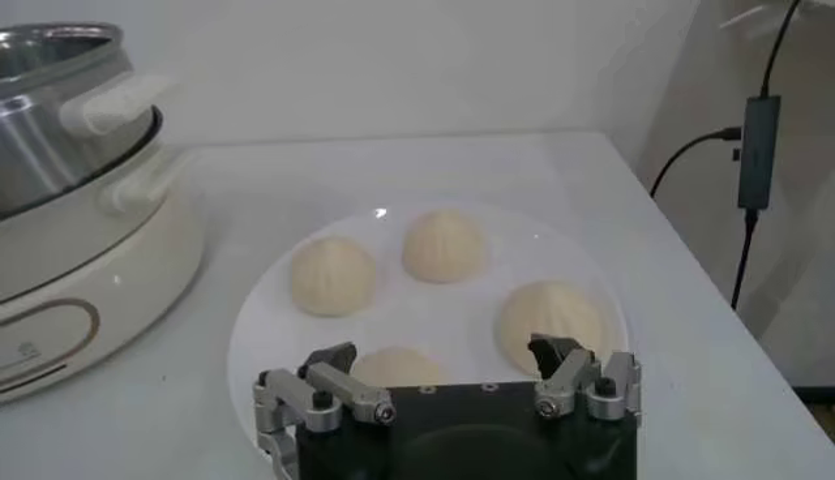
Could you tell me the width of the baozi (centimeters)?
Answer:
about 8.5 centimeters
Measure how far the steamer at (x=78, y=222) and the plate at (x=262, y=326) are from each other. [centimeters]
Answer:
about 15.5 centimeters
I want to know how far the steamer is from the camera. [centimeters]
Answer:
about 31.5 centimeters
